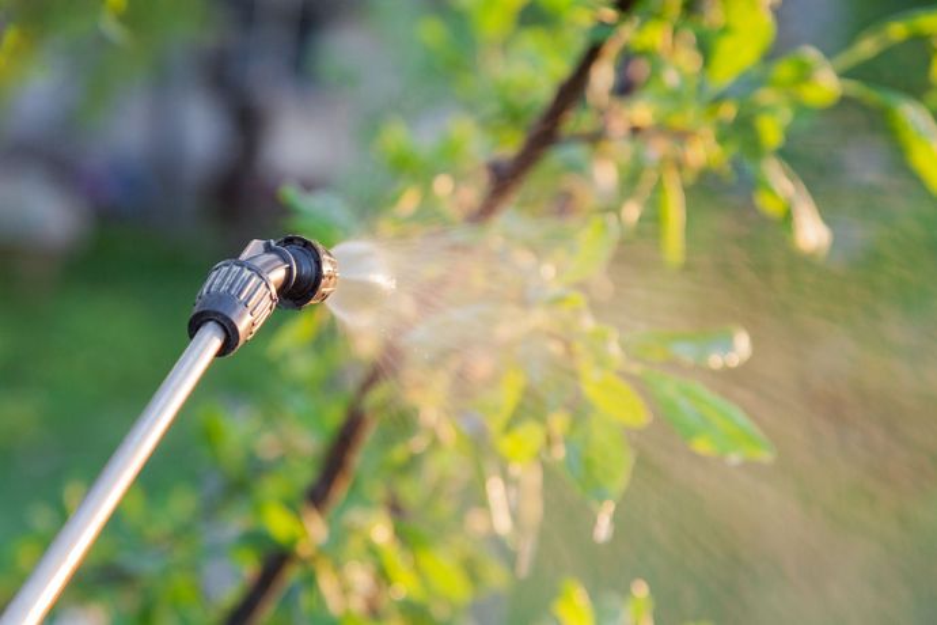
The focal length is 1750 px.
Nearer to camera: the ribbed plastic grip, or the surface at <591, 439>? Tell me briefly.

Closer: the ribbed plastic grip

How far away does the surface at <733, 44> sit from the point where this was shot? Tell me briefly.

I'd estimate 78.8 cm.

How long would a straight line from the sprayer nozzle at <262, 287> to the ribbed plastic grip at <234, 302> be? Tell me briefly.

The distance is about 1.4 cm.

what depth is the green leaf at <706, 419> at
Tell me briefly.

Roughly 71.4 cm.

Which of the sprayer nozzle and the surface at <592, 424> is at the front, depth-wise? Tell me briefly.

Looks like the sprayer nozzle.

